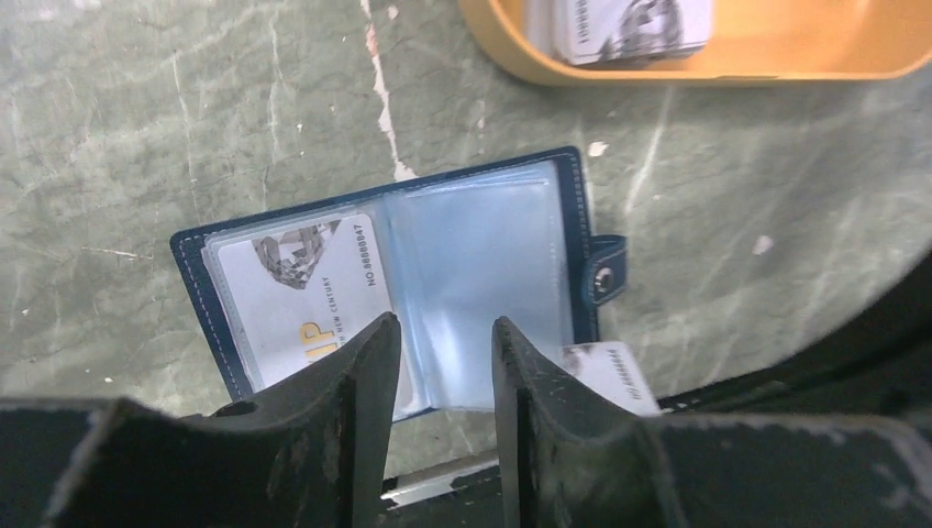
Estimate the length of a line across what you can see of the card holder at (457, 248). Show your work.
Real span ~ 16.3 cm
Edge pixels: (211, 348), (623, 256)
Apparent span = sqrt((623 - 211)**2 + (348 - 256)**2) = 422 px
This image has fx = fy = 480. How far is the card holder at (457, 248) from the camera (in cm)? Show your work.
Distance from the camera = focal length * real span / apparent span = 480 * 16.3 / 422 = 18.5 cm
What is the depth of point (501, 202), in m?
0.184
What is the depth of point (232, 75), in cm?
16.1
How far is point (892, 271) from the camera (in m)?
0.262
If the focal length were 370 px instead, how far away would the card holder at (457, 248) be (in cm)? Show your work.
Distance from the camera = focal length * real span / apparent span = 370 * 16.3 / 422 = 14.3 cm
